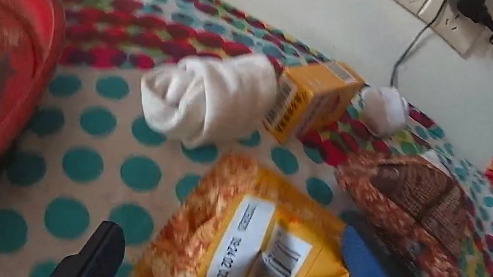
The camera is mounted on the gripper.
Q1. Advising a photographer using on-camera flash on two matching objects: which risks being underexposed, the rolled white sock near (207, 98) or the yellow snack packet near (262, 265)?
A1. the rolled white sock

Q2. Would a person facing the camera need to reach to their left to get the red basket near (38, 72)?
A2. no

Q3. If the camera image were flipped horizontally, on which side of the yellow snack packet near (262, 265) would the brown packet near (410, 197) appear, left or right?
A3. left

Q4. For the shortest reach from an image edge to the red basket near (38, 72), should the arm enter from the right or left edge?
A4. left

Q5. A laser rangefinder at the camera fires one pulse that strikes both the brown packet near (410, 197) and the yellow snack packet near (262, 265). Does the reflection off the brown packet near (410, 197) come back earlier?
A5. no

